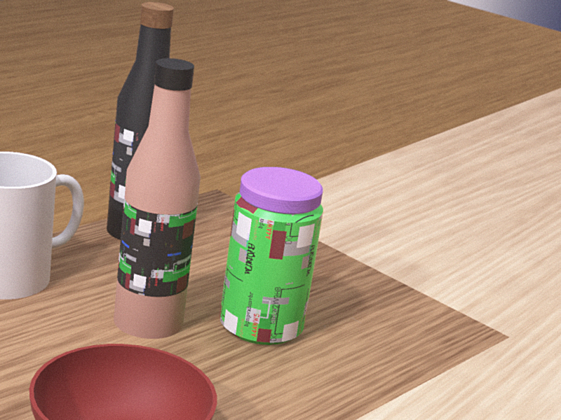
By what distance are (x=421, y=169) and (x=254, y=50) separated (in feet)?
9.684

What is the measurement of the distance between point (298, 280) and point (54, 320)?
20.9cm

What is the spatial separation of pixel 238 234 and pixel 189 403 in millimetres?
166

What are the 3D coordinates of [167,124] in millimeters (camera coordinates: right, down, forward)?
(-88, -67, 873)

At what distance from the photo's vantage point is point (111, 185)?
1.092 meters

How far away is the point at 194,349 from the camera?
3.040ft

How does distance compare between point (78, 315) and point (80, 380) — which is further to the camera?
point (78, 315)

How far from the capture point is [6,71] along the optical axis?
11.896 feet

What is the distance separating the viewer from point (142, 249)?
35.47 inches

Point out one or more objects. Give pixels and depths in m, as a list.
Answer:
- mug [31, 222]: 0.942 m
- bottle [159, 213]: 0.887 m

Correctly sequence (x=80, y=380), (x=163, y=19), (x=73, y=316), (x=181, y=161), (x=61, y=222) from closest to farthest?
(x=80, y=380) → (x=181, y=161) → (x=73, y=316) → (x=163, y=19) → (x=61, y=222)

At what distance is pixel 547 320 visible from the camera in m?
1.066

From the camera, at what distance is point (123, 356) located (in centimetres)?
83.0

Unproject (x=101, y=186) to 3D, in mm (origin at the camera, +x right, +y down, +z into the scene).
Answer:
(-461, -60, 2864)

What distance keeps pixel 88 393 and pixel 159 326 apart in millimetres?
124

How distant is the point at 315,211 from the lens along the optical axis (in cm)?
91.7

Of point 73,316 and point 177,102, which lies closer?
point 177,102

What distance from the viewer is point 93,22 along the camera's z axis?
434.5 centimetres
